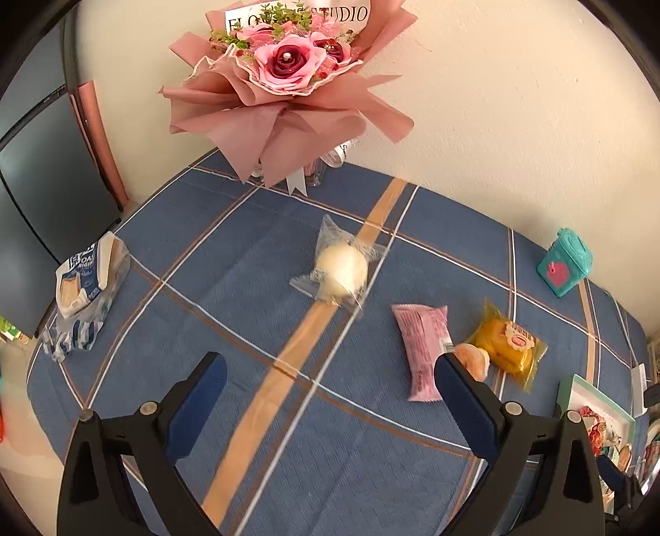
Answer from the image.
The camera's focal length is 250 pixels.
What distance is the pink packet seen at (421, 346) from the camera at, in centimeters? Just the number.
22.6

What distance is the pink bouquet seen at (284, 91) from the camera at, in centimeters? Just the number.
19.9

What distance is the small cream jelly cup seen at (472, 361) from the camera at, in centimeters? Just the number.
21.4

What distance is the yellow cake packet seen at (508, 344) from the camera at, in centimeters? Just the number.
21.6

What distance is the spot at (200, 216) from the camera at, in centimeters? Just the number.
35.8

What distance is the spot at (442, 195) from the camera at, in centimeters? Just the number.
41.5

